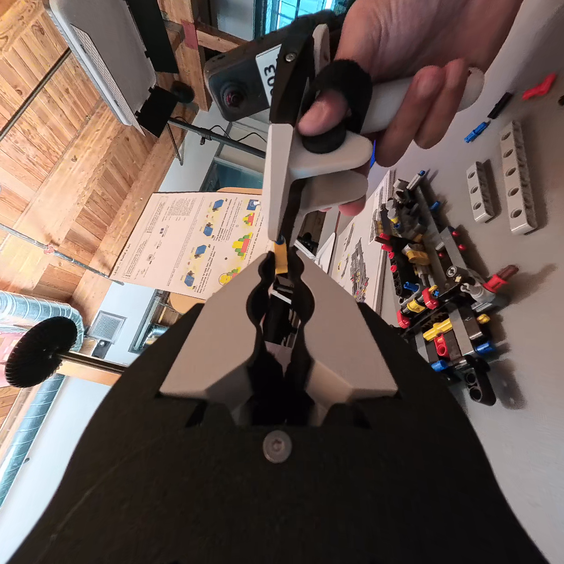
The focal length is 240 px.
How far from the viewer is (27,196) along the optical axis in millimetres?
2507

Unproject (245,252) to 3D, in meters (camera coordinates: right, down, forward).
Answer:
(-0.084, -0.067, 0.539)

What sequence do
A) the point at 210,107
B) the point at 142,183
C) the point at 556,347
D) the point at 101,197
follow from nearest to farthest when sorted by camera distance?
1. the point at 556,347
2. the point at 101,197
3. the point at 142,183
4. the point at 210,107

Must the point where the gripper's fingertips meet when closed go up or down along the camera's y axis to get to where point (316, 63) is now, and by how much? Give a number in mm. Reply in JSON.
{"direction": "up", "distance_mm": 121}

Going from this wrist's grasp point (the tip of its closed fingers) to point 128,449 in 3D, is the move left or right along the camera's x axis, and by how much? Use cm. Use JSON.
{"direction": "left", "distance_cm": 3.4}

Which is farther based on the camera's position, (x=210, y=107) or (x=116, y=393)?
(x=210, y=107)

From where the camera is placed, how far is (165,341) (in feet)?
0.26

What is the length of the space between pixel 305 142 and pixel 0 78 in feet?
11.45

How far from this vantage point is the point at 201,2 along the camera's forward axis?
12.026ft

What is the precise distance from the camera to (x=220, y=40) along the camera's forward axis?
3.59m

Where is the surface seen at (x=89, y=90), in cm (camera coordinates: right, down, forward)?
(-232.2, -231.2, 285.4)

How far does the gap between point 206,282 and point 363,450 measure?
52.5 centimetres

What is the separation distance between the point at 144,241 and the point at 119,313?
12.108 ft

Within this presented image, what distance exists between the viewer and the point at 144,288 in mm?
3820

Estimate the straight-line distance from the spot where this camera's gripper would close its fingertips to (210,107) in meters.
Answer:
6.00

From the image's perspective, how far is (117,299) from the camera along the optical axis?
11.992 ft

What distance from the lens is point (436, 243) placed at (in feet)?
0.63

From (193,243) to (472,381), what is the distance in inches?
22.95

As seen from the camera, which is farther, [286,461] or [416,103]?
[416,103]

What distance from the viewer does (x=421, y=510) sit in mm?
41

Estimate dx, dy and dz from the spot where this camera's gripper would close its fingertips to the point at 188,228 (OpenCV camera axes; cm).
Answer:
(-24.3, -12.4, 45.9)

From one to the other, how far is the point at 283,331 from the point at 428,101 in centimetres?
204.5

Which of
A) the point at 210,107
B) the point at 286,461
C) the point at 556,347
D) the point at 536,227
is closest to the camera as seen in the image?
the point at 286,461

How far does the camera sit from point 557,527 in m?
0.09

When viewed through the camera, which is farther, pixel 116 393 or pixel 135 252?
pixel 135 252

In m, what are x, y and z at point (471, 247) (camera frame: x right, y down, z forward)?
(0.134, -0.024, 0.168)

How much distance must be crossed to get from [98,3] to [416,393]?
0.91 m
